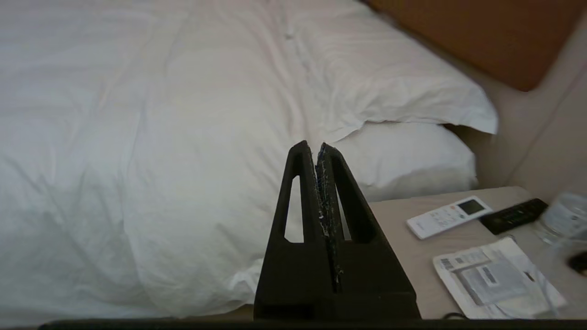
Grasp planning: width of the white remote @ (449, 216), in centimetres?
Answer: approximately 5 cm
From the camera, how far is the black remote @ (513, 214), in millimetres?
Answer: approximately 626 mm
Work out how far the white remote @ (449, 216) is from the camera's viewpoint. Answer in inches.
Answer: approximately 24 in
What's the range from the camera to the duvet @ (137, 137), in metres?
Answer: approximately 0.61 m
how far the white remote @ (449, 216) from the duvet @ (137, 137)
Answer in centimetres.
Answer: approximately 67 cm
